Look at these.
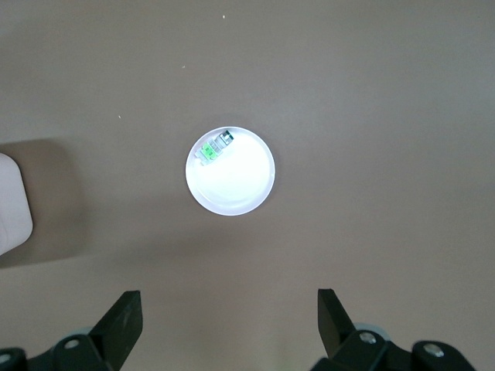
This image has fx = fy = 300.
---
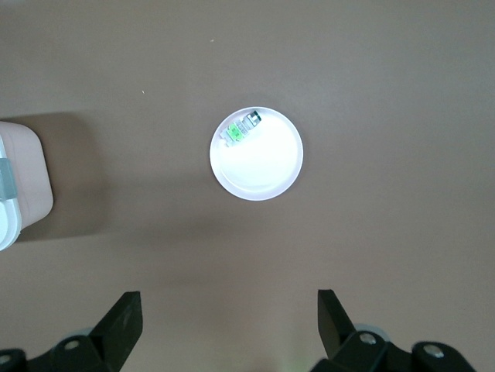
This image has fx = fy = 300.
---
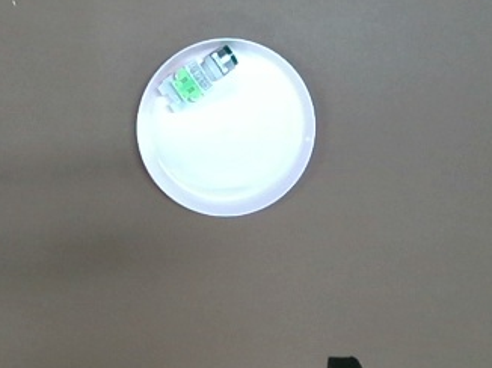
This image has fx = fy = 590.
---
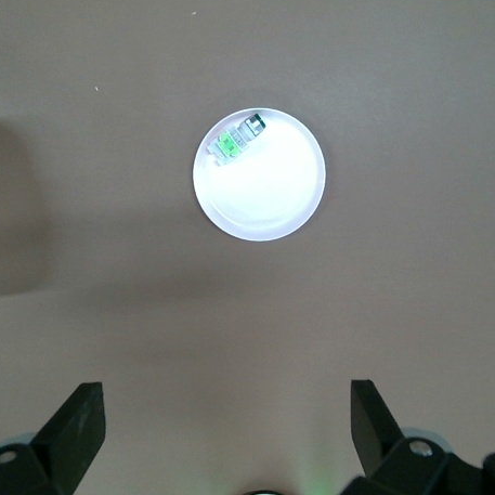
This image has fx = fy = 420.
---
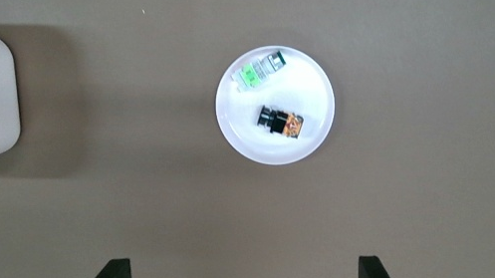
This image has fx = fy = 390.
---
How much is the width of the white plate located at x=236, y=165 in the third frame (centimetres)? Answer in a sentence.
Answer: The width across the white plate located at x=236, y=165 in the third frame works out to 18.7 cm.
